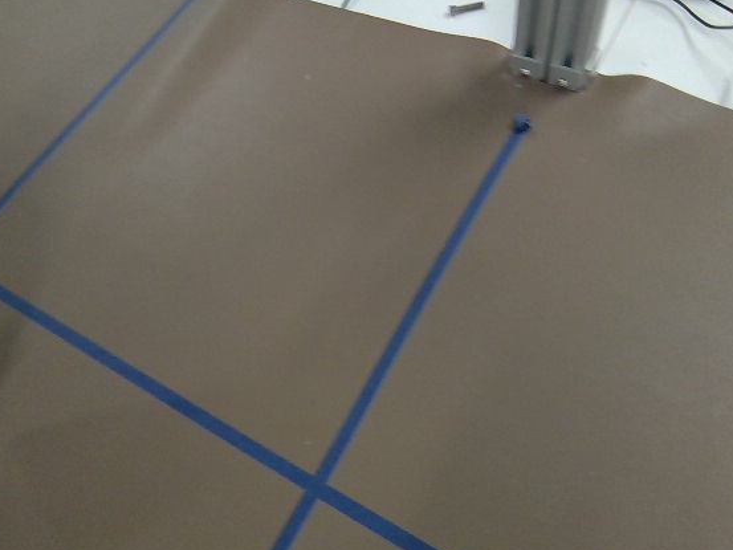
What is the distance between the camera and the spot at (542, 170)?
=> ~48.6 cm
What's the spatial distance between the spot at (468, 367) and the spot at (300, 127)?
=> ~26.8 cm
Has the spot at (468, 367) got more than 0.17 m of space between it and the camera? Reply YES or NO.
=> YES
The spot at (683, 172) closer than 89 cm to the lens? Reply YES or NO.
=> YES
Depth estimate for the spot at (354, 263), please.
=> ~47.4 cm
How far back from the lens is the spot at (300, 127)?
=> ~54.9 cm
